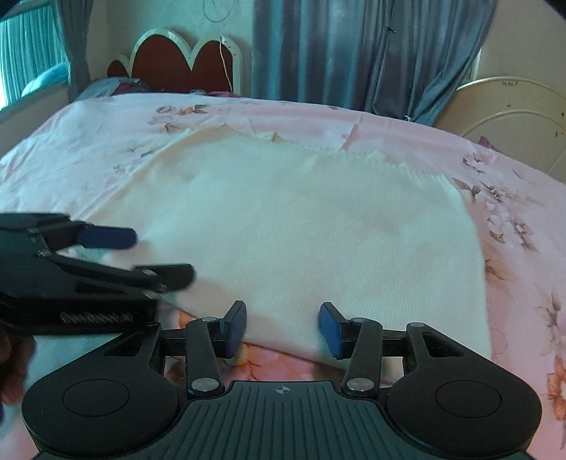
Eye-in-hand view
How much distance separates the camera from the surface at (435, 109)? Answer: 45.0 in
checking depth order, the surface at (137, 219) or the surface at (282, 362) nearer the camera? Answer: The surface at (282, 362)
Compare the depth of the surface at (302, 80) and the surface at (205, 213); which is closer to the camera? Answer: The surface at (205, 213)
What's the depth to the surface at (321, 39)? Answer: 45.2 in
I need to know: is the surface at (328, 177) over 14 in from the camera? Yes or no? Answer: No
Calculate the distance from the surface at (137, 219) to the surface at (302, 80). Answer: 58.6 in
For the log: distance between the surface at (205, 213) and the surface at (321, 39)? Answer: 58.5 in
